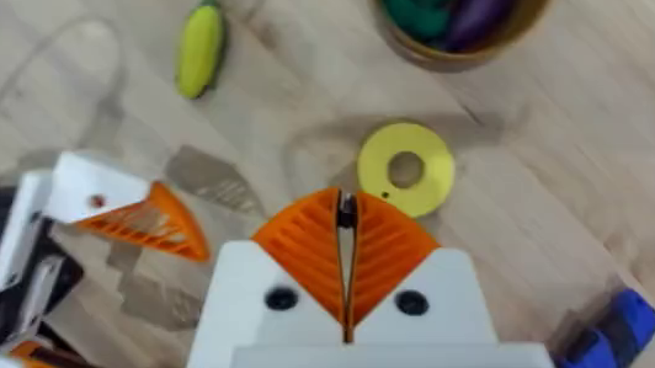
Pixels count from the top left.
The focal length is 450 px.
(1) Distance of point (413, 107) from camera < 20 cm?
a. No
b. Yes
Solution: a. No
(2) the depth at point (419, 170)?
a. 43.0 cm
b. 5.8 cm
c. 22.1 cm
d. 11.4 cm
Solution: a. 43.0 cm
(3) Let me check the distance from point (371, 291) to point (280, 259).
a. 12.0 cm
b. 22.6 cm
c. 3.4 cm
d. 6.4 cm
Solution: c. 3.4 cm
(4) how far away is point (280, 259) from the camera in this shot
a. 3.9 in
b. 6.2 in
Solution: b. 6.2 in
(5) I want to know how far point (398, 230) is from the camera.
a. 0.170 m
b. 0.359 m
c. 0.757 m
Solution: a. 0.170 m
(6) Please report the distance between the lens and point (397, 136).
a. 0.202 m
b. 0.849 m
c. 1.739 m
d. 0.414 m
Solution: d. 0.414 m
